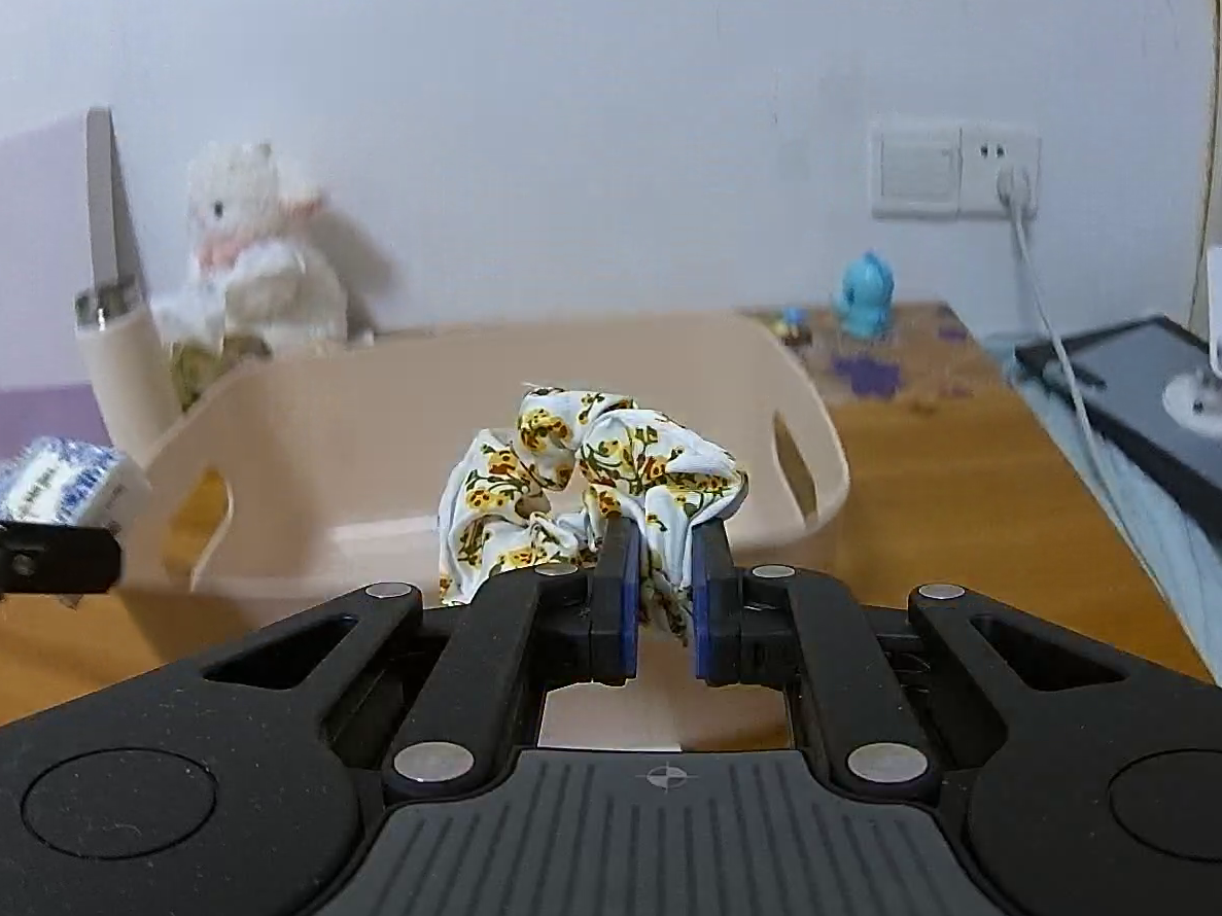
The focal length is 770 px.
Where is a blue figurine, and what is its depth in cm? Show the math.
Pixel: (867, 281)
Opposite edges: (859, 338), (870, 252)
Size in pixels = √((870 − 859)² + (338 − 252)²) = 87 px
Physical size ≈ 7.4 cm
Distance = focal length × physical size / size in pixels = 770 × 7.4 / 87 = 65.5 cm
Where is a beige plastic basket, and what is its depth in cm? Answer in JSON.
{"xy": [336, 453], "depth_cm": 40.4}
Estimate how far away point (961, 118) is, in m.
0.64
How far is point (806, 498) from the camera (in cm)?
32.8
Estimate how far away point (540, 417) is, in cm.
14.7
